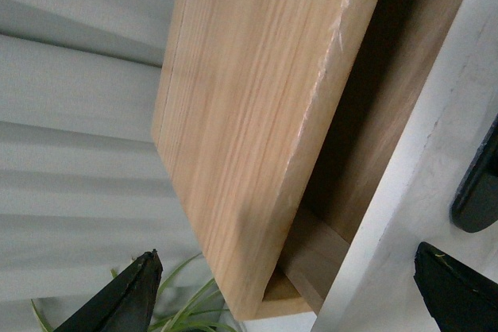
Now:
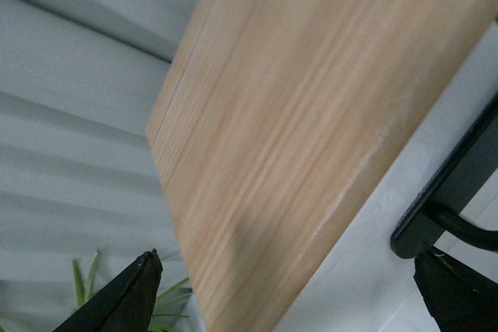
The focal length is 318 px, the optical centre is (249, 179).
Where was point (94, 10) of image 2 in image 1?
[83, 32]
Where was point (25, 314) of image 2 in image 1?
hidden
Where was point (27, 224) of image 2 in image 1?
[64, 242]
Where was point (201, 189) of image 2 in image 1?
[199, 168]
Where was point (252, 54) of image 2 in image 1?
[220, 32]
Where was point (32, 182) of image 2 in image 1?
[60, 202]
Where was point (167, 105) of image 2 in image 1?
[164, 104]
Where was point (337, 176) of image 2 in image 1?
[296, 112]
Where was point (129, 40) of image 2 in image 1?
[121, 53]
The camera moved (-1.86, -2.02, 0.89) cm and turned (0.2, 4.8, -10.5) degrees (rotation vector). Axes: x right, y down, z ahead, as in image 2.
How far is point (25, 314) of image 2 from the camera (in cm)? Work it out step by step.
In image 1: hidden, so can't triangulate
Estimated depth: about 47.1 cm
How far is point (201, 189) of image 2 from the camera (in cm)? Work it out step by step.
In image 1: (199, 168)
Lens distortion: small
Without the rotation = (199, 168) rotated by (-0.2, -4.8, 10.5) degrees = (174, 157)
Shift in y = 157 - 189 = -32 px
Pixels from centre = 157 - 179 = -22 px
Depth = (focal length * move down - pixels from centre * move ahead) / shift = (318 * (-2.02) - (-22) * 0.89) / (-32) = (-642.36 - (-19.58)) / (-32) = -622.78 / (-32) = 19.5 cm
